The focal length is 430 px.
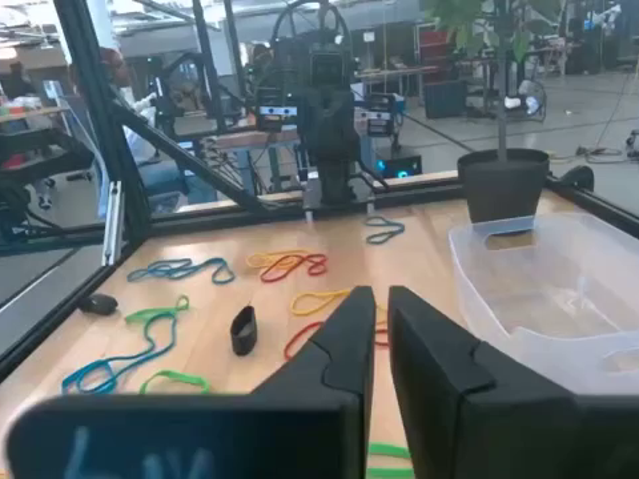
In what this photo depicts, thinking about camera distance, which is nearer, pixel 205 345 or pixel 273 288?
pixel 205 345

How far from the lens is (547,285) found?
1.468 ft

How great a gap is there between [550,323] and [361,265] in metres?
0.236

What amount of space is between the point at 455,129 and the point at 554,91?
121.2cm

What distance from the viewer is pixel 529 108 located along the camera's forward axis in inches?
149.07

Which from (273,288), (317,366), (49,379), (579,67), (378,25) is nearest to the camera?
(317,366)

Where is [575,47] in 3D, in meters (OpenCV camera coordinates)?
(2.386, -1.788, 3.891)

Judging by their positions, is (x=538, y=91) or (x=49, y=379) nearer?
(x=49, y=379)

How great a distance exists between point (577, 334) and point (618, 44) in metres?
4.548

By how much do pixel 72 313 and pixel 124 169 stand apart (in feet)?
0.969

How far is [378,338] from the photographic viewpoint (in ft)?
1.324

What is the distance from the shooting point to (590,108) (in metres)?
3.701

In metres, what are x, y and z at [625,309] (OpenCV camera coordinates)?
(0.285, 0.065, 0.388)

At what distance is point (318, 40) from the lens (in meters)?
0.592

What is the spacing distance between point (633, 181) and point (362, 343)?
360.2cm

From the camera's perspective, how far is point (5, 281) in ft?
9.327

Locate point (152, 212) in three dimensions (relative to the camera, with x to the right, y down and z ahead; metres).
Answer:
(-0.315, -0.051, 0.829)

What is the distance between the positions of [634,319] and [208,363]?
389 millimetres

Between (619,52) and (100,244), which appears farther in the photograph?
(619,52)

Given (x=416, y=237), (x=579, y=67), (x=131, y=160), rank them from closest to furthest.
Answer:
(x=416, y=237) → (x=131, y=160) → (x=579, y=67)

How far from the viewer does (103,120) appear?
2.331 feet

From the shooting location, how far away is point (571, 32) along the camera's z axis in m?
3.860

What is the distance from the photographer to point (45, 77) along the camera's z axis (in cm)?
377.3
